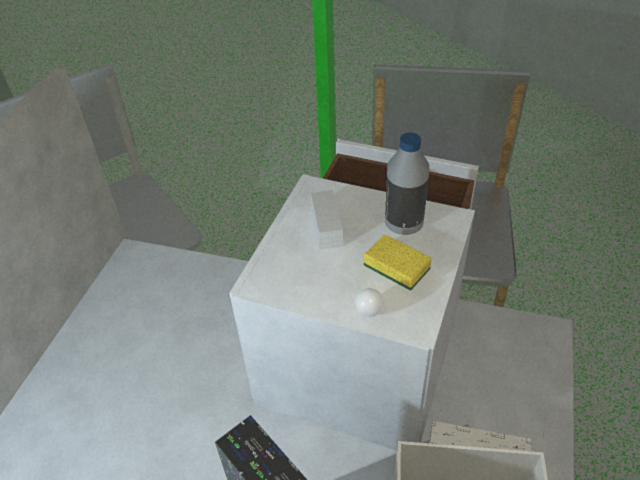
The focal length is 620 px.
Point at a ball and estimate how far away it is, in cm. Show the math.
Pixel: (369, 302)
Opposite edges: (355, 302), (383, 302)
Size in the image = 383 − 355 = 28 px
Physical size ≈ 3.8 cm
Depth = focal length × physical size ÷ size in the image = 620 × 3.8 ÷ 28 = 84.1 cm
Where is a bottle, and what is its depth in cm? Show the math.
Pixel: (407, 187)
Opposite edges: (387, 182), (427, 184)
Size in the image = √((427 − 387)² + (184 − 182)²) = 40 px
Physical size ≈ 5.9 cm
Depth = focal length × physical size ÷ size in the image = 620 × 5.9 ÷ 40 = 91.5 cm
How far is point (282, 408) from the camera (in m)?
1.093
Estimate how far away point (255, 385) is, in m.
1.071
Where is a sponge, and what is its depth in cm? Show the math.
Pixel: (397, 262)
Opposite edges: (370, 248), (423, 275)
Size in the image = √((423 − 370)² + (275 − 248)²) = 59 px
Physical size ≈ 8.9 cm
Depth = focal length × physical size ÷ size in the image = 620 × 8.9 ÷ 59 = 93.5 cm
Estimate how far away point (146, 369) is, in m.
1.184
